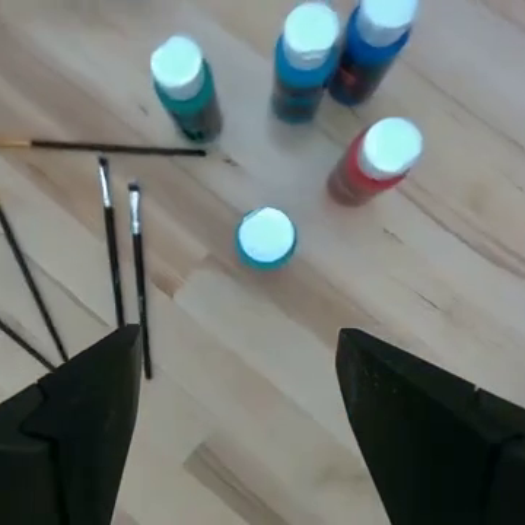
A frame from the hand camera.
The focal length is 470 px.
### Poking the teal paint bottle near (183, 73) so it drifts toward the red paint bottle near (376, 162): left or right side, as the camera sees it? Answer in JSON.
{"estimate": "left"}

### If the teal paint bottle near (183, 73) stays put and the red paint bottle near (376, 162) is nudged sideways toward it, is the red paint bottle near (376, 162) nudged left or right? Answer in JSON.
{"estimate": "left"}

